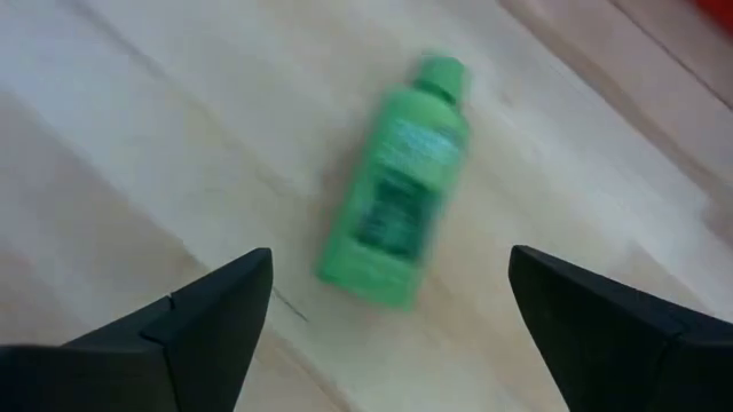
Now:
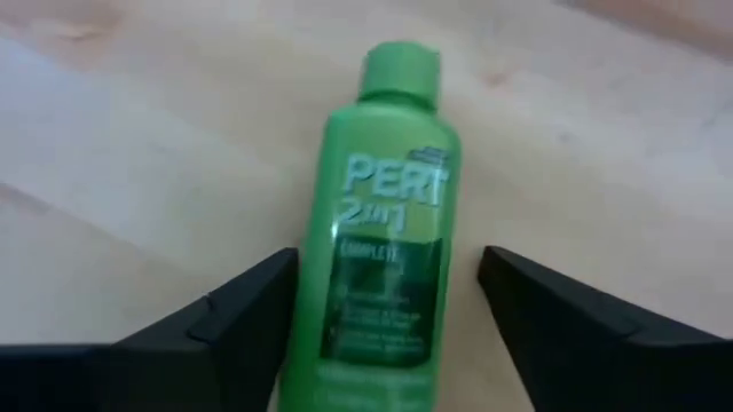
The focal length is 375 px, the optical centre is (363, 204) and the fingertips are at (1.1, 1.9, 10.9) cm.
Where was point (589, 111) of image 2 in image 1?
[558, 141]
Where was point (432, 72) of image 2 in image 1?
[459, 78]
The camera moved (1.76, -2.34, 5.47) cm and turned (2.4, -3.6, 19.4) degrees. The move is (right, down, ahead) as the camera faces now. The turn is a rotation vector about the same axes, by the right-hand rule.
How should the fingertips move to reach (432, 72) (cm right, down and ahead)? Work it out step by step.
Same point in image 1: (459, 78)
Lens distortion: small
Without the rotation = (459, 78) rotated by (-2.4, 3.6, -19.4) degrees = (437, 65)
Disparity in y = 65 - 72 = -7 px, too small to triangulate
Depth: about 8.9 cm
Right of the camera = (x - centre x) * depth / focal length = (432 - 363) * 8.9 / 375 = 1.6 cm
Down from the camera = (y - centre y) * depth / focal length = (72 - 204) * 8.9 / 375 = -3.1 cm
From the fingertips = (right, down, depth) - fingertips = (1.6, -3.1, 8.9) - (1.1, 1.9, 10.9) = (0.5, -5.0, -2.0) cm
Between the fingers? no
